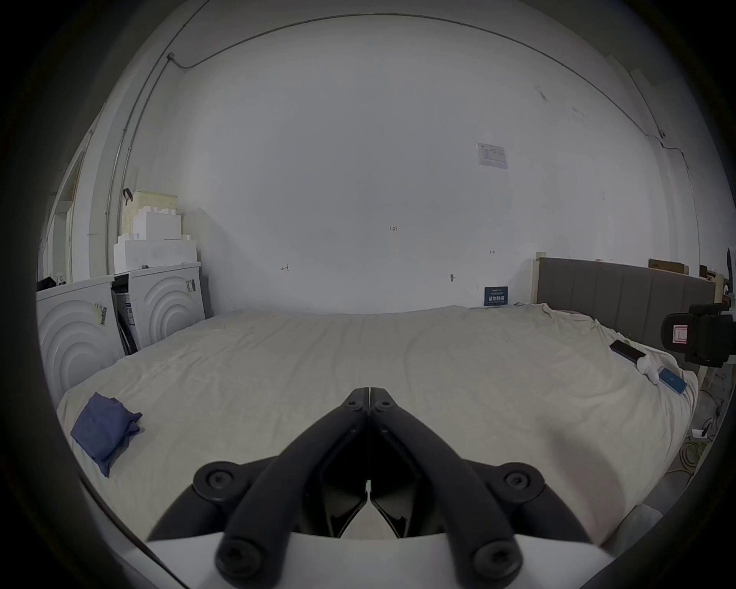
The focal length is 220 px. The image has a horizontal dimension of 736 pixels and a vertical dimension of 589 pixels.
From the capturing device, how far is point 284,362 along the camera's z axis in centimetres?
60.1

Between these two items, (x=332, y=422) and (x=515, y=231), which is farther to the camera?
(x=515, y=231)

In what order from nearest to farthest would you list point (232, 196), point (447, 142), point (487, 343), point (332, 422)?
point (332, 422)
point (487, 343)
point (447, 142)
point (232, 196)

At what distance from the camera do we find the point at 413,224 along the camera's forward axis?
116.3 centimetres

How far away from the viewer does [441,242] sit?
3.849 ft

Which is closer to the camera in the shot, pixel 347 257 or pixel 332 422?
pixel 332 422

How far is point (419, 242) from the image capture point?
117.9 centimetres

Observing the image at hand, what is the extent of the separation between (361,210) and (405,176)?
1.073ft

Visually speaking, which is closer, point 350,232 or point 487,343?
point 487,343

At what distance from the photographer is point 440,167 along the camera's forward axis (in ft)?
3.583

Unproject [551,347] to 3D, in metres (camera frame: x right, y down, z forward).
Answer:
(0.625, 0.181, 0.555)

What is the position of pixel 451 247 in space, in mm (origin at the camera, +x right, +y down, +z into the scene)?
(475, -277, 1175)

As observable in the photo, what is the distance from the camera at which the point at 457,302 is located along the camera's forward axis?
122.8 cm

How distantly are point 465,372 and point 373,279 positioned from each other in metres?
0.797

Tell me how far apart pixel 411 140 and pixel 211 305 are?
5.606 feet

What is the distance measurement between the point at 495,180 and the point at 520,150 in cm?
38.4

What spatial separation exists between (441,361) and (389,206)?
0.895 meters

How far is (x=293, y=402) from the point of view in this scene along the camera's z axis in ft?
1.377

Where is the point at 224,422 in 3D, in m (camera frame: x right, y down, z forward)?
(-0.290, 0.257, 0.325)

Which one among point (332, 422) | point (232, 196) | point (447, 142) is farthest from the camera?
point (232, 196)

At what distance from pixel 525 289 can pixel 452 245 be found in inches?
23.94

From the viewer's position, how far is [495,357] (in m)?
0.569

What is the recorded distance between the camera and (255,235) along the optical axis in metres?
1.200
